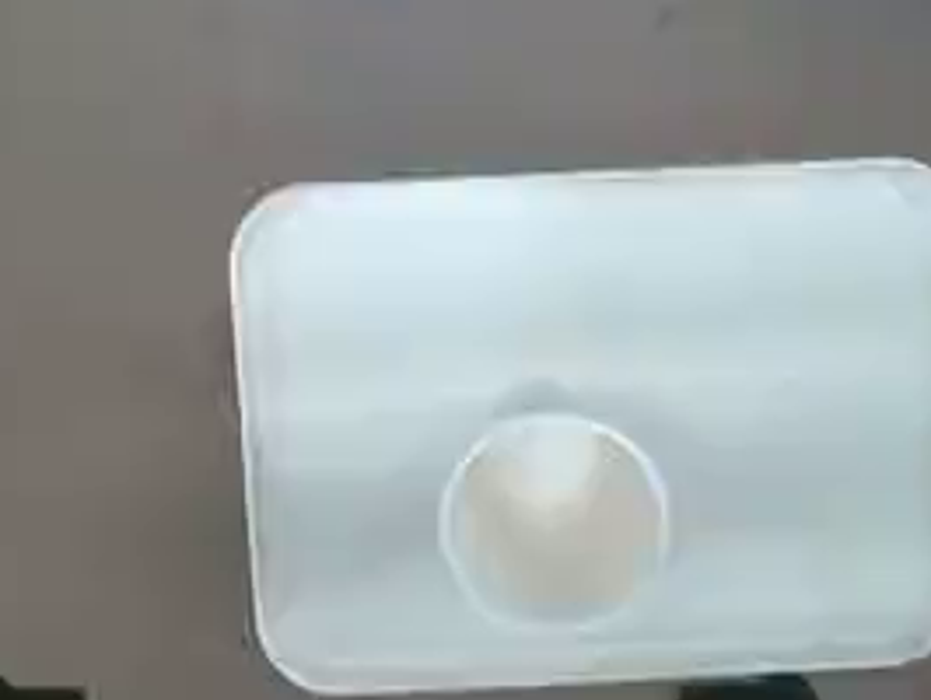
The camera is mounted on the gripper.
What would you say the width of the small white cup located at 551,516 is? 97 mm
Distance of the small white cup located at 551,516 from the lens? 578 mm
